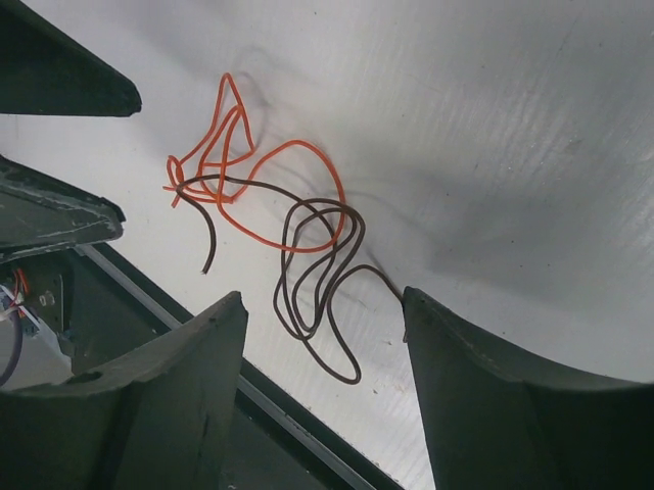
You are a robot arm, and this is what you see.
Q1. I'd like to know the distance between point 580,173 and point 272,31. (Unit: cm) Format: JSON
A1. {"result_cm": 13.2}

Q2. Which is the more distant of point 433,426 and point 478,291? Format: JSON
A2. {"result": "point 478,291"}

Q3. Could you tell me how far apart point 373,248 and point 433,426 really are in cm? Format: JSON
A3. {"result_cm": 7.8}

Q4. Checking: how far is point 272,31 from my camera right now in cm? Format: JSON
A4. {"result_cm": 16.8}

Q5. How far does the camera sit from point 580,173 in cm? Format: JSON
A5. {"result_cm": 12.4}

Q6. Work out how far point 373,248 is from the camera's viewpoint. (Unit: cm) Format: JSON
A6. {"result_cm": 17.0}

